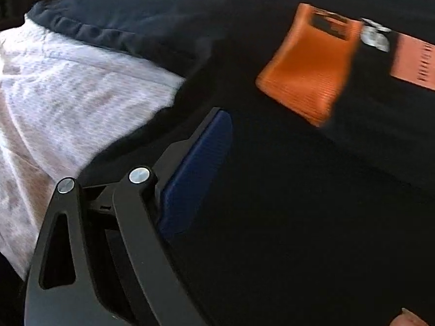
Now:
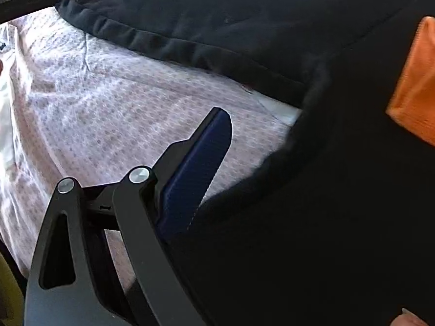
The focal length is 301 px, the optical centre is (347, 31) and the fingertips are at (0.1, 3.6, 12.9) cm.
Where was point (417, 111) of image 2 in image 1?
[277, 80]
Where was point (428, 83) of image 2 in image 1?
[289, 58]
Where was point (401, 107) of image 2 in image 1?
[264, 77]
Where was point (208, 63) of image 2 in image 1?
[128, 47]
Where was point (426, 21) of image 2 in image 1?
[300, 7]
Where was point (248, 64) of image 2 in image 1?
[155, 46]
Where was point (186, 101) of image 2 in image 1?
[111, 76]
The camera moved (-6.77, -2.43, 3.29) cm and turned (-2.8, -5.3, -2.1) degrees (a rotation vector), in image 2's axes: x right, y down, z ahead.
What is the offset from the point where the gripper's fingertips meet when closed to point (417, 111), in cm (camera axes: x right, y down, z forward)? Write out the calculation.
In image 1: (277, 80)
Lens distortion: small
Corrected for the turn = (277, 80) rotated by (2.8, 5.3, 2.1) degrees = (305, 62)
Disparity in x = 305 - 417 = -112 px
Pixels from centre = 305 - 347 = -42 px
Depth = (focal length · move right - pixels from centre · move ahead) / disparity = (301 · (-6.77) - (-42) · 3.29) / (-112) = (-2037.77 - (-138.18)) / (-112) = -1899.59 / (-112) = 17.0 cm
Right of the camera ≈ 4.1 cm
Down from the camera ≈ 4.7 cm
From the fingertips = (right, down, depth) - fingertips = (4.1, 4.7, 17.0) - (0.1, 3.6, 12.9) = (4.0, 1.1, 4.1) cm
Between the fingers? no
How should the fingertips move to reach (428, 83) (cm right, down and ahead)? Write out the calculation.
In image 1: (289, 58)
Lens distortion: small
Corrected for the turn = (289, 58) rotated by (2.8, 5.3, 2.1) degrees = (317, 41)
Disparity in x = 317 - 428 = -111 px
Pixels from centre = 317 - 347 = -30 px
Depth = (focal length · move right - pixels from centre · move ahead) / disparity = (301 · (-6.77) - (-30) · 3.29) / (-111) = (-2037.77 - (-98.7)) / (-111) = -1939.07 / (-111) = 17.5 cm
Right of the camera ≈ 4.9 cm
Down from the camera ≈ 3.2 cm
From the fingertips = (right, down, depth) - fingertips = (4.9, 3.2, 17.5) - (0.1, 3.6, 12.9) = (4.8, -0.4, 4.6) cm
Between the fingers? no
